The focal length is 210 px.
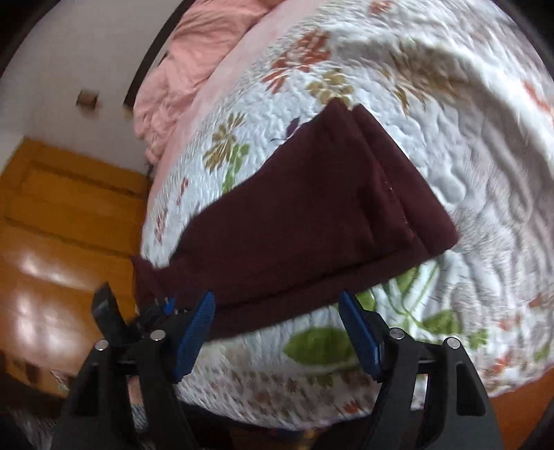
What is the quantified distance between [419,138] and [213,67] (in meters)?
1.27

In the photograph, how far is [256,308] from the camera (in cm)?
20.6

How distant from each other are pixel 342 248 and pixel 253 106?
322mm

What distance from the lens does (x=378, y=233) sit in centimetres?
12.9

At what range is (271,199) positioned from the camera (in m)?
0.21

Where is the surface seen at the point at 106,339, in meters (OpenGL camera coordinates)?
(-0.203, -0.123, -0.171)

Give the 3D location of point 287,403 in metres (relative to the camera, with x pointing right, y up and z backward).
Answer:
(0.010, -0.149, -0.147)

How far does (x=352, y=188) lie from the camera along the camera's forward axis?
14.9 cm

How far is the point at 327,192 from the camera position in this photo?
16.7 cm

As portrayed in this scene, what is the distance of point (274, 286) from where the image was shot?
0.19 meters

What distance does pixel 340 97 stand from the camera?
19.1cm

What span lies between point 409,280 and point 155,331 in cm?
13.9

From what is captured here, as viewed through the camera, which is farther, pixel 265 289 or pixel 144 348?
pixel 265 289

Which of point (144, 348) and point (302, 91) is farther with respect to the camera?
point (302, 91)

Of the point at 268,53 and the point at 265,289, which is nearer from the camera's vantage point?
the point at 265,289

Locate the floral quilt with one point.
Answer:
(450, 145)

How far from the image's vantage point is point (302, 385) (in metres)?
0.14

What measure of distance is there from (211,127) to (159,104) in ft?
3.23

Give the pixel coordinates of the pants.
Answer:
(312, 215)
